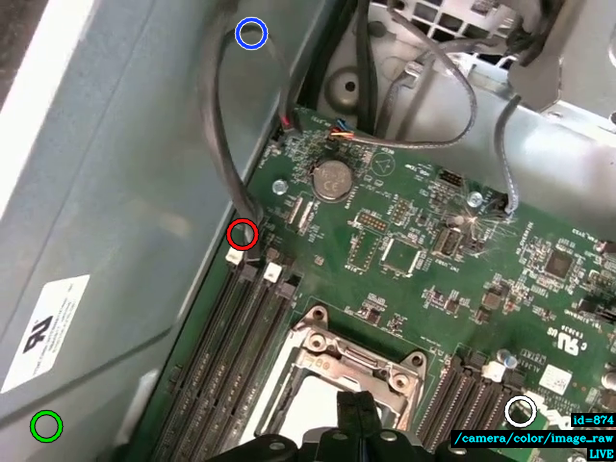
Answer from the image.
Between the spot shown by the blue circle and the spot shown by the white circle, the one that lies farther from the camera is the spot shown by the white circle.
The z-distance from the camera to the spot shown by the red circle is 0.204 meters.
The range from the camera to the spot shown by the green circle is 0.119 meters.
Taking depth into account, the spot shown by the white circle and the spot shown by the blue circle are 0.196 meters apart.
